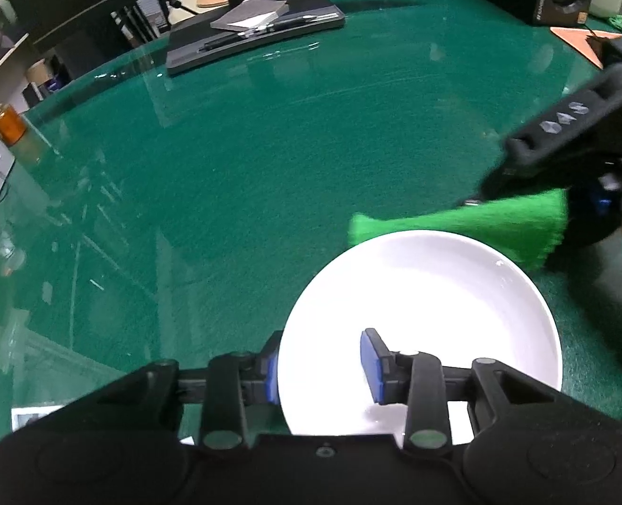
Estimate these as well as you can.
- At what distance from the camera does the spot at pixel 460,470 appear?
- approximately 4.9cm
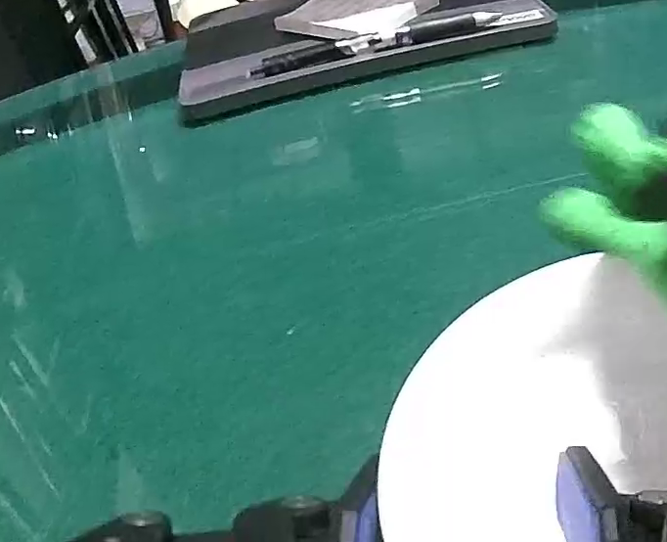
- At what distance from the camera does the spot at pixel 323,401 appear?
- approximately 21.5cm
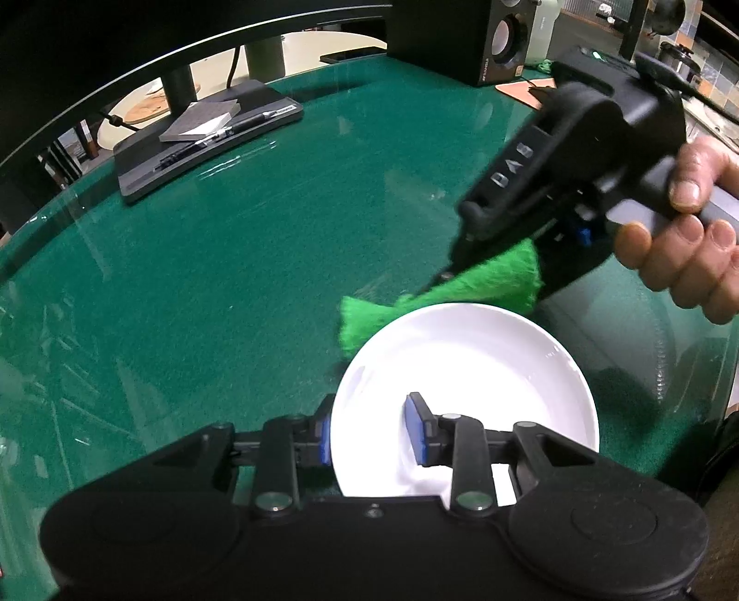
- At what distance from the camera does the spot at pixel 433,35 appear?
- approximately 38.8cm
